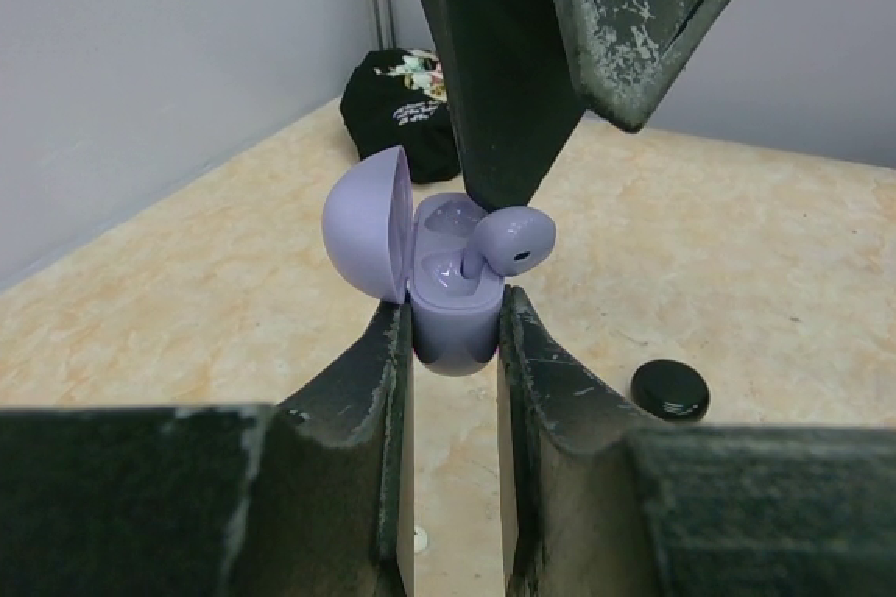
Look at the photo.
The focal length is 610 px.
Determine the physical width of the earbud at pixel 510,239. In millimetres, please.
roughly 18 mm
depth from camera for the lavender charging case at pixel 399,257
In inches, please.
5.0 in, roughly.
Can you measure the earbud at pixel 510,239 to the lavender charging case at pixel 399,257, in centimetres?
Somewhere around 2.4 cm.
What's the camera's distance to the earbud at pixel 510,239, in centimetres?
It's about 12.3 cm away.
